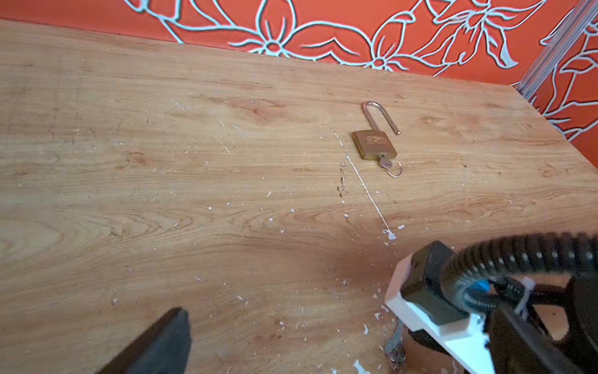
viewer distance to the key at (x=396, y=350) (centimetres): 29.0
more remote of pixel (x=492, y=63) and pixel (x=188, y=129): pixel (x=492, y=63)
pixel (x=247, y=368) distance from lens (centimetres): 26.5
pixel (x=242, y=280) range from camera (centimetres): 30.4
distance to pixel (x=271, y=102) minus distance to pixel (x=60, y=110) (centimetres): 9.0
point-to-point distance the key at (x=396, y=350)–pixel (x=247, y=368) (centimetres): 13.1
distance from camera to pixel (x=252, y=32) (centimetres): 55.0
true distance pixel (x=242, y=280) to pixel (x=252, y=32) (centimetres): 42.4
